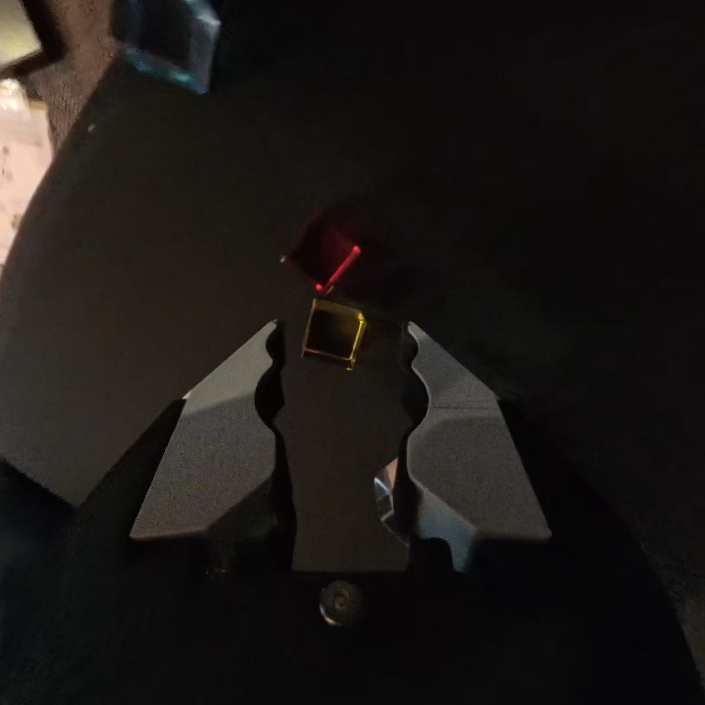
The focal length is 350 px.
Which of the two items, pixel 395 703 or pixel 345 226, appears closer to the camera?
pixel 395 703

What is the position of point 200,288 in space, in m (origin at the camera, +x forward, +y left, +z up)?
(0.170, 0.075, 0.032)

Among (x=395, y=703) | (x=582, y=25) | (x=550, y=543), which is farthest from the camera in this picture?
(x=582, y=25)

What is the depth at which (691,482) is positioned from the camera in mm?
209

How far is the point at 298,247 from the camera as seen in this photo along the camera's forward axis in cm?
15.6

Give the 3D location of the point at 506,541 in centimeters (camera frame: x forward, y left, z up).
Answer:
(6.2, -2.6, -3.3)

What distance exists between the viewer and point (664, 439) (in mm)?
203

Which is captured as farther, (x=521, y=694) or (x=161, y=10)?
(x=161, y=10)

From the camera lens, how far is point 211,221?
6.25 inches

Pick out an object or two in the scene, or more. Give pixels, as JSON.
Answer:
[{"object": "red see-through cube", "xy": [324, 256]}, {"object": "yellow see-through cube", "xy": [333, 336]}, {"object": "pale blue see-through cube", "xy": [164, 26]}]

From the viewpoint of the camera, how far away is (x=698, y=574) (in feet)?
0.734

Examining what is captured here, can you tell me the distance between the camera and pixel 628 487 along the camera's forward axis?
0.211 meters

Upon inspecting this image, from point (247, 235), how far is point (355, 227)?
1.98 inches

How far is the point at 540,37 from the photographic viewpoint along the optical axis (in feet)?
0.487

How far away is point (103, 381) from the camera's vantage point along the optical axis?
0.187 m

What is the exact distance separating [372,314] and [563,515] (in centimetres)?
12.9

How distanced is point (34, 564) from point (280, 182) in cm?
51.8

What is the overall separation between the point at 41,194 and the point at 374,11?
0.157 metres
